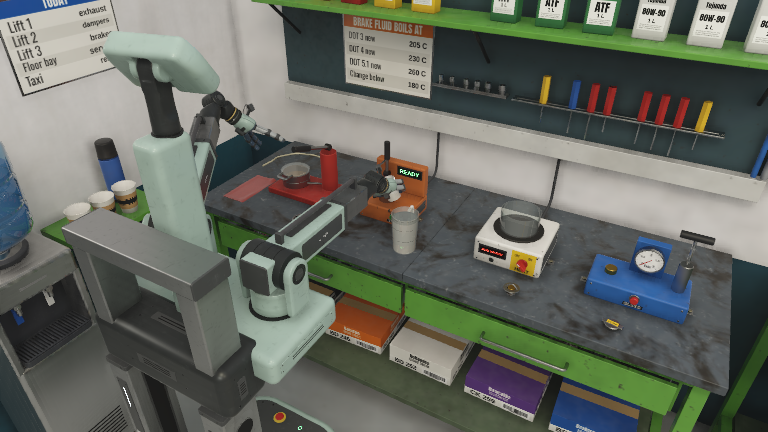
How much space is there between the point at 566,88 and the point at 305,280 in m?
1.232

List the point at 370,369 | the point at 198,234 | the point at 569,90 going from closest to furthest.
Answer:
the point at 198,234 → the point at 569,90 → the point at 370,369

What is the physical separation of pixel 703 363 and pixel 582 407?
0.689 metres

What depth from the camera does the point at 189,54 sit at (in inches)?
42.25

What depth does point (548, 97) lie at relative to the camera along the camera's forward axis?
2027mm

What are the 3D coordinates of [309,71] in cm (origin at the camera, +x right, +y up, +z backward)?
(-35.0, 68.0, -252.8)

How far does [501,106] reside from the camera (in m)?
2.137

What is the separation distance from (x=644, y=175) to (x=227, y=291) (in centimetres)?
153.1

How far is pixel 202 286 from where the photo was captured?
1.115 m

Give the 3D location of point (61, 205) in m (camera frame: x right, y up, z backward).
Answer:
(-1.264, 0.041, -2.107)

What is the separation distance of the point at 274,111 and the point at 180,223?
1.635 m

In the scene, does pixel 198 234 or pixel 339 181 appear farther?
pixel 339 181

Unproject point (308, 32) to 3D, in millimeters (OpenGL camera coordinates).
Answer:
(-341, 829, -2427)

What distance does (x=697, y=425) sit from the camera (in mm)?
2375

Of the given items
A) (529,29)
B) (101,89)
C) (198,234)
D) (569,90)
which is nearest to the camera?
(198,234)

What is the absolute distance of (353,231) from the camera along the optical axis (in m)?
2.087

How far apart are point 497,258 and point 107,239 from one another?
48.21 inches

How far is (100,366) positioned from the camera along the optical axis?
2.065 meters

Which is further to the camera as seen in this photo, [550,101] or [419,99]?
[419,99]

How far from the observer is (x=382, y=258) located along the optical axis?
6.370 feet

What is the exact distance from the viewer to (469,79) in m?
2.150

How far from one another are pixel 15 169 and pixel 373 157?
4.730 feet

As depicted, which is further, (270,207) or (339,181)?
(339,181)
